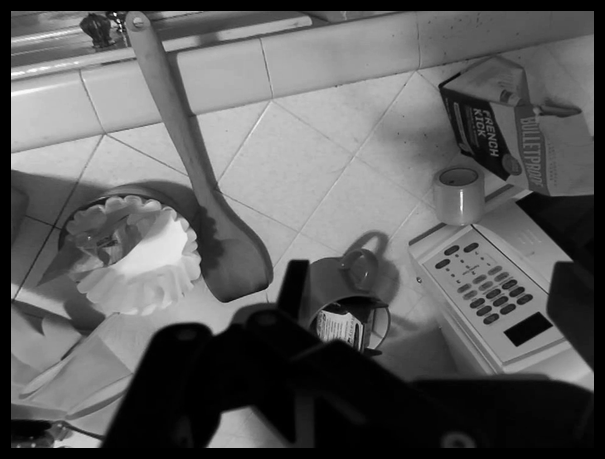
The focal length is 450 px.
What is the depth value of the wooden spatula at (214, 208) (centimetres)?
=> 46.5 cm
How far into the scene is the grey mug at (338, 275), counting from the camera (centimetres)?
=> 49.9 cm
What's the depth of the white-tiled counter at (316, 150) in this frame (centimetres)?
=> 46.8 cm
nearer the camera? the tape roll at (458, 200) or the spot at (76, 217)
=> the spot at (76, 217)
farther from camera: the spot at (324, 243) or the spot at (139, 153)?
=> the spot at (324, 243)
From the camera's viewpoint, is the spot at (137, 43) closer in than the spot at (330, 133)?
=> yep
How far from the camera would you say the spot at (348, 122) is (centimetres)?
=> 46.0 cm
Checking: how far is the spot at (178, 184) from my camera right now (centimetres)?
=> 45.7 cm
